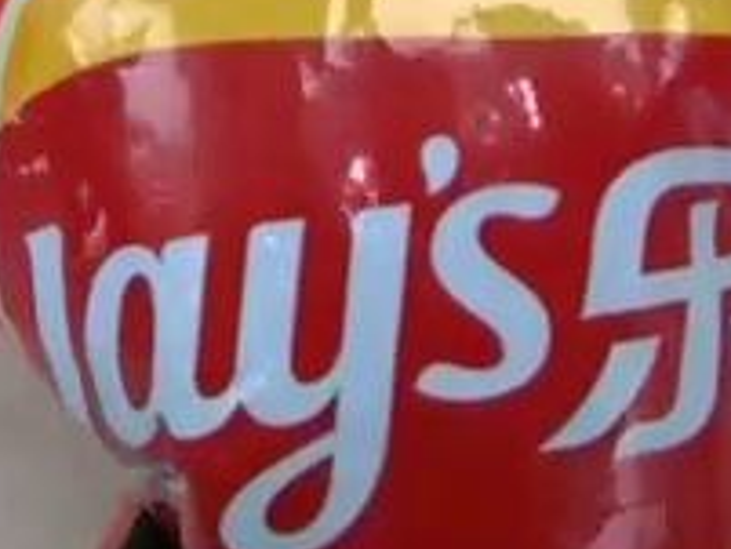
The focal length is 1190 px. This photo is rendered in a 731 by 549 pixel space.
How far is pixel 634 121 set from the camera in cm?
6.5

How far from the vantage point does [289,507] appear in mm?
69

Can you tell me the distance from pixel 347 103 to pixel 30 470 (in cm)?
16.3

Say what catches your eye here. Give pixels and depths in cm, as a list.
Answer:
- chip bag [430, 318]: 6.6 cm

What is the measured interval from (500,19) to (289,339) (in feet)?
0.067

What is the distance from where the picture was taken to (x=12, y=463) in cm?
21.1

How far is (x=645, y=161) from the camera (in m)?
0.066

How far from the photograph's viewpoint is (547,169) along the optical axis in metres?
0.065

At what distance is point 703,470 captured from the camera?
0.231ft

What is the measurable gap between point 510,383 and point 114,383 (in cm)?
2.4

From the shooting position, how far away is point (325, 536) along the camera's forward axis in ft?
0.224

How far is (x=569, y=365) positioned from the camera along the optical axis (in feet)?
0.218

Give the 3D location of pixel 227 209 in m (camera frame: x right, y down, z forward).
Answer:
(-0.008, -0.003, 0.066)

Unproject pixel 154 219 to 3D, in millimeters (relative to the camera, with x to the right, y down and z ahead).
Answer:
(-12, -3, 68)

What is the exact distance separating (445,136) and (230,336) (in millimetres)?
16
